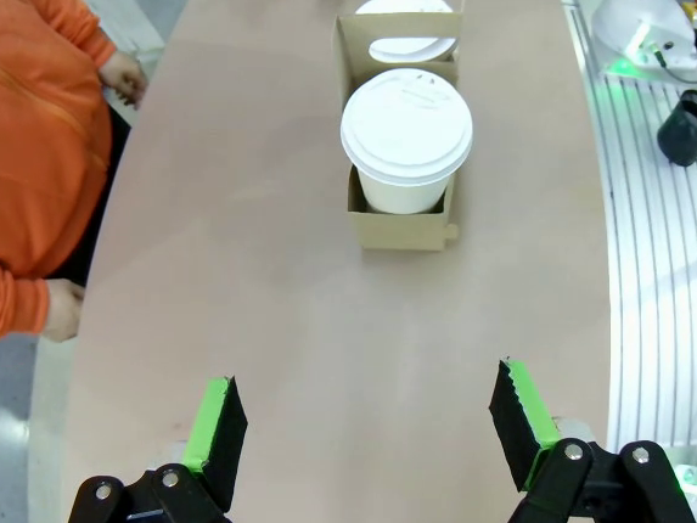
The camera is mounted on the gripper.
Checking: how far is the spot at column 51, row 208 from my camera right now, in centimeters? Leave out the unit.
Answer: 49.1
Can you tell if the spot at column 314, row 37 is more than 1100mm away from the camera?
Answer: no
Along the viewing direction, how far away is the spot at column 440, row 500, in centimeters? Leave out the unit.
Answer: 36.3
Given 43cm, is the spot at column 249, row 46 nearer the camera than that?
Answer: no
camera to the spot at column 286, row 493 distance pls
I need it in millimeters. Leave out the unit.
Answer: 391
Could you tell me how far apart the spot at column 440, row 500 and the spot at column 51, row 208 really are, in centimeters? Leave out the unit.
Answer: 57.7
